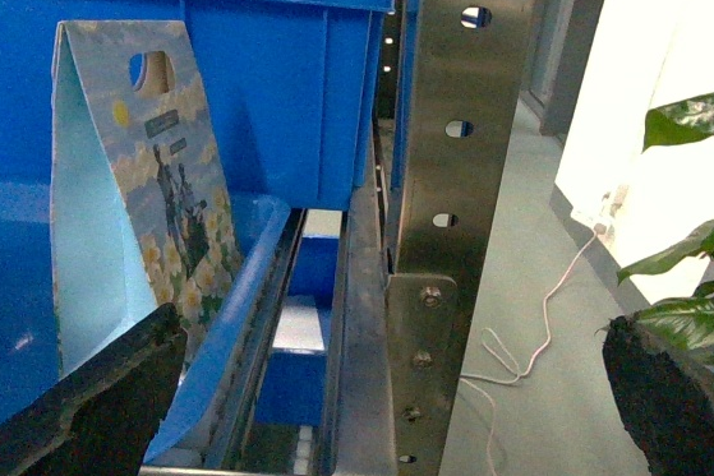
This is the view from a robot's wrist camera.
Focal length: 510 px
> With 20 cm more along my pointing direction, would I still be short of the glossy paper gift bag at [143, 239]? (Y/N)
N
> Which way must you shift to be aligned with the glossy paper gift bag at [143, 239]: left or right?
left
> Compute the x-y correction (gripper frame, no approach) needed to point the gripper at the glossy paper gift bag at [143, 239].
left 9.7 cm, down 5.0 cm
